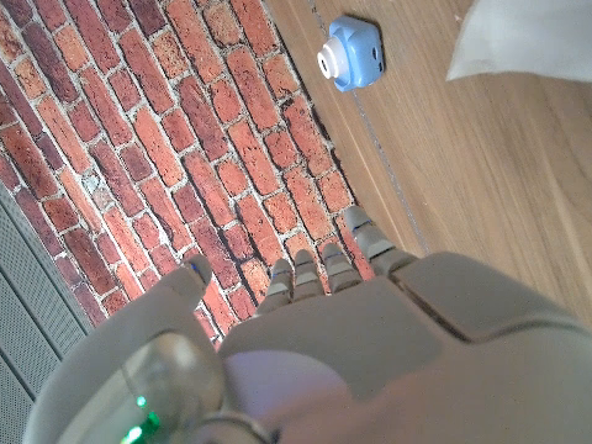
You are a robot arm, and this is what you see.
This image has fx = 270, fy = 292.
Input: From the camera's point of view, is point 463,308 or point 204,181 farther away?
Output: point 204,181
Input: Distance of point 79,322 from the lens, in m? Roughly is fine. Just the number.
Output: 1.40
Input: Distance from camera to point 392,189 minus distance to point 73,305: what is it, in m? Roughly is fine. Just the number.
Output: -0.96
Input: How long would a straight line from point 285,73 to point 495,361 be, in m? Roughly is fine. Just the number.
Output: 0.69
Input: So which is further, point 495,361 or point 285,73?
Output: point 285,73
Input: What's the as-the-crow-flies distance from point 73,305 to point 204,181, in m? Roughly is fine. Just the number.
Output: 1.38
